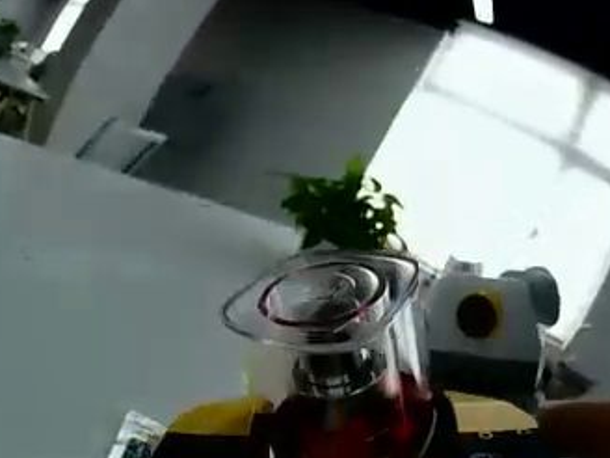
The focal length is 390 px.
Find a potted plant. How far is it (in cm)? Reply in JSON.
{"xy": [346, 211], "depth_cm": 110.0}
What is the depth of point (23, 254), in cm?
37.1
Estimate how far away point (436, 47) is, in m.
2.489
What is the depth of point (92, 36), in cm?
197.1
